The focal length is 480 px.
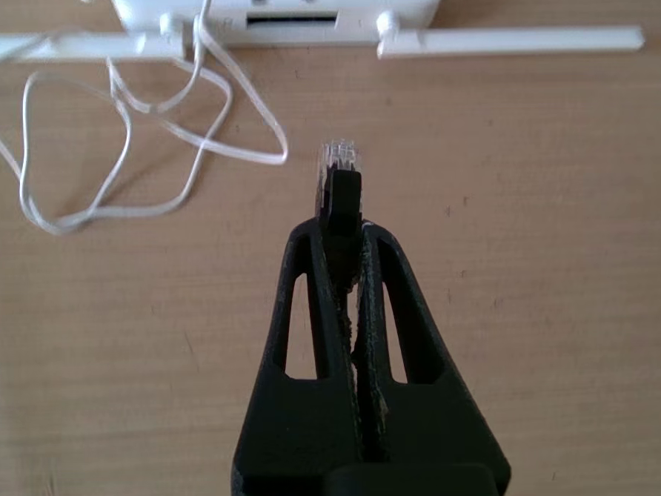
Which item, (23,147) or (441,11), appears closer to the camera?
(23,147)

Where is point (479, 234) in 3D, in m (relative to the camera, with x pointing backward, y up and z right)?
(-0.279, 0.007, 0.084)

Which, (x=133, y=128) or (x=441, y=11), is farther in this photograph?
(x=441, y=11)

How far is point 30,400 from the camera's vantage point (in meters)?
0.225

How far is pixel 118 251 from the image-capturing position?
0.834 feet

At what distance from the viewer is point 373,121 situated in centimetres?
29.7

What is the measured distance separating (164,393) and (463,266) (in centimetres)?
17.2

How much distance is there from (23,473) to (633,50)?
17.21 inches

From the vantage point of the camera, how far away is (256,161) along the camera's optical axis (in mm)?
281

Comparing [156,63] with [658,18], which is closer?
[156,63]

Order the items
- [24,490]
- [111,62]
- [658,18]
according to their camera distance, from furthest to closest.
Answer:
1. [658,18]
2. [111,62]
3. [24,490]

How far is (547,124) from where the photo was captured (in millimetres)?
310

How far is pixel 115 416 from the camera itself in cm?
22.7

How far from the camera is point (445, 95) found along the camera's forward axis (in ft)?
1.015

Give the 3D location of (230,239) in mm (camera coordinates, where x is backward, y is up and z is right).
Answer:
(-263, 5, -56)

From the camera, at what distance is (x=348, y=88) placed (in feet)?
0.995

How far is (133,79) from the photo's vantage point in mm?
291

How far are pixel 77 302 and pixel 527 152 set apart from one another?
27.3 centimetres

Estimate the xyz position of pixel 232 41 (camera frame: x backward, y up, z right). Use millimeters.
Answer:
(-303, 131, -63)

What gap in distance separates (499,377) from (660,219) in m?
0.143

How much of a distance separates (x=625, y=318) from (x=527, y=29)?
0.603 feet

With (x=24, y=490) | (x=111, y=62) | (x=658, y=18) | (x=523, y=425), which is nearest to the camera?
(x=24, y=490)

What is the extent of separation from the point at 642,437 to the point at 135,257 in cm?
27.9
